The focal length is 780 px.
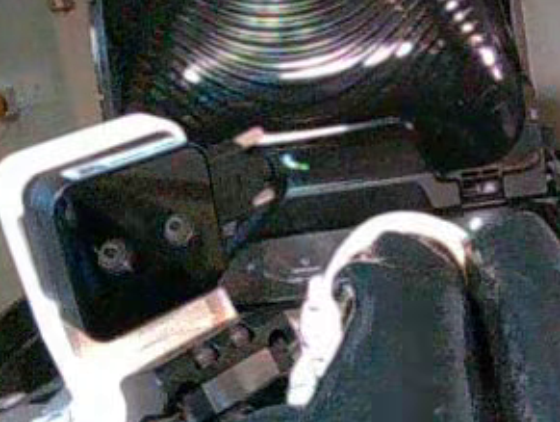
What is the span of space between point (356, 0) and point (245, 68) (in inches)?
5.35

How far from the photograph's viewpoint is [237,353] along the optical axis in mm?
206

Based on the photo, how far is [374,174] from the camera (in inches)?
32.17

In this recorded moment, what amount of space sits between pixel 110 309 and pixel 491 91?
662 millimetres

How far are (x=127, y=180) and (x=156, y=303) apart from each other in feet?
0.099

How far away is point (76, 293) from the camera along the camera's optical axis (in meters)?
0.179

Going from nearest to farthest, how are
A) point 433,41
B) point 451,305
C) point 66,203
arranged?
1. point 451,305
2. point 66,203
3. point 433,41

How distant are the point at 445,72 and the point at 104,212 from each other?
650 mm

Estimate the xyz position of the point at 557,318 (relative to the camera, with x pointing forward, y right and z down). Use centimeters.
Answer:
(7.0, 2.6, 1.0)

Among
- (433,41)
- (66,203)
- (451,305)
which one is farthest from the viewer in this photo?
(433,41)

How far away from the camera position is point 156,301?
7.50 inches

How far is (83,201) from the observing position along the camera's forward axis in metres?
0.178

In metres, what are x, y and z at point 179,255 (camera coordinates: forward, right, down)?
(0.190, -0.023, 0.010)

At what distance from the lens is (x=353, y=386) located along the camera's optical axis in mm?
65

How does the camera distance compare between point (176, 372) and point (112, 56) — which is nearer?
point (176, 372)

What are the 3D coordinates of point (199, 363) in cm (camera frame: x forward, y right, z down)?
(20.4, -2.0, 3.9)

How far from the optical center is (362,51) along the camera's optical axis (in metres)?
0.794

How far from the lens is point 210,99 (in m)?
0.845

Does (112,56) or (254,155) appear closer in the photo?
(254,155)

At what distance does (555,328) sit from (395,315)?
0.015 m

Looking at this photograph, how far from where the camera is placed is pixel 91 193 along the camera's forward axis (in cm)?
17.9

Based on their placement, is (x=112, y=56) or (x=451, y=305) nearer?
(x=451, y=305)
